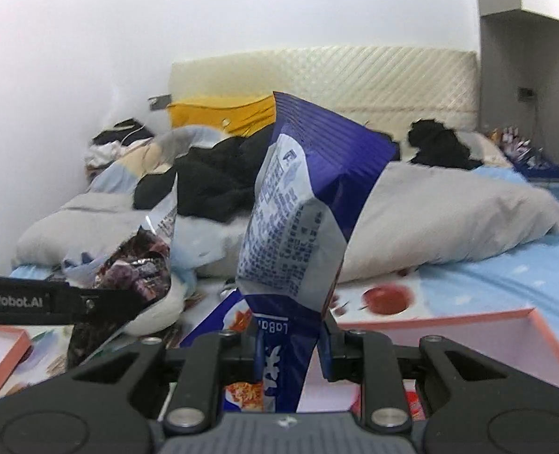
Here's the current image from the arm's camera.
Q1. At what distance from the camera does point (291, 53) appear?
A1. The distance between the lens and point (291, 53) is 5.7 ft.

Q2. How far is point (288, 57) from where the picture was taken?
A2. The depth of point (288, 57) is 5.8 ft.

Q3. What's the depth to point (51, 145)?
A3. Point (51, 145) has a depth from the camera of 4.8 ft.

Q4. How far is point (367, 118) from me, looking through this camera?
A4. Judging by eye, point (367, 118) is 5.9 ft from the camera.

